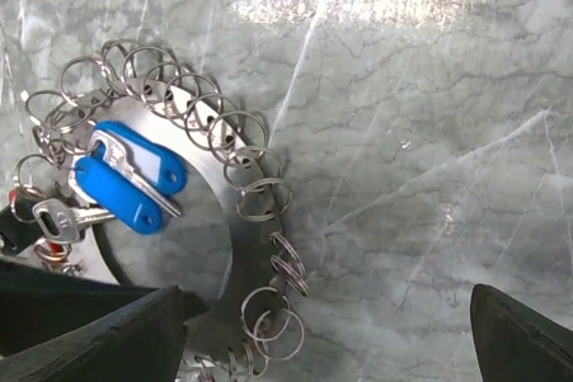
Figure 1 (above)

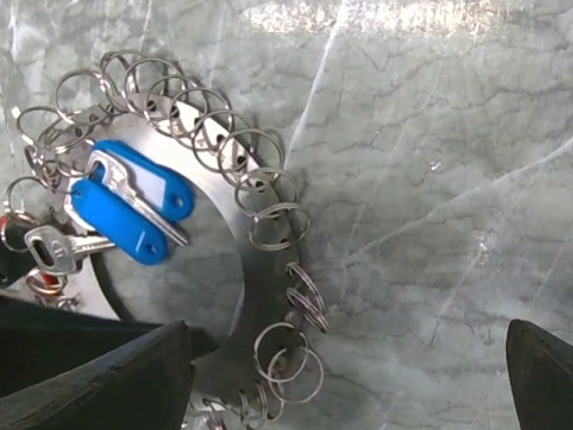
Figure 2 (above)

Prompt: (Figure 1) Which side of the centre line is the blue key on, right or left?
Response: left

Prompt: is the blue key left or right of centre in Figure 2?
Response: left

